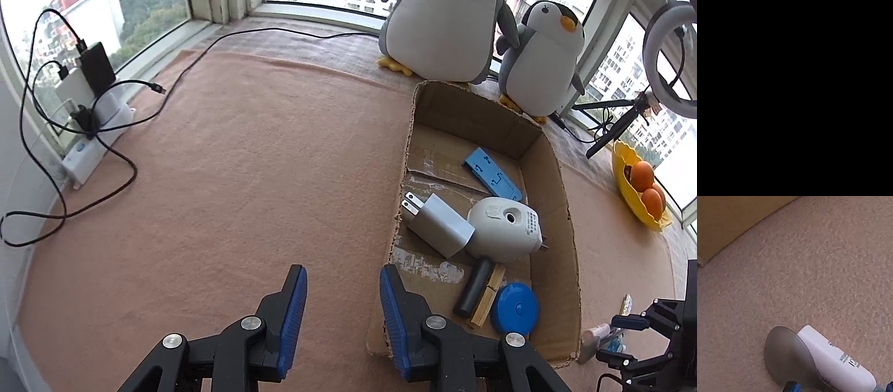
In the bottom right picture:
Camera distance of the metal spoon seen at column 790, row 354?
125 mm
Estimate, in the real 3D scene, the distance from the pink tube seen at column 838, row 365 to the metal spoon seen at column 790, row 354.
28 mm
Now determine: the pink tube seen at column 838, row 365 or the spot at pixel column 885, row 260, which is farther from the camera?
the spot at pixel column 885, row 260
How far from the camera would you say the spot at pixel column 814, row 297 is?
152 mm
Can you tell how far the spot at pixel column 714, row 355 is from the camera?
148 mm
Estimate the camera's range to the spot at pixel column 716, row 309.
160 mm
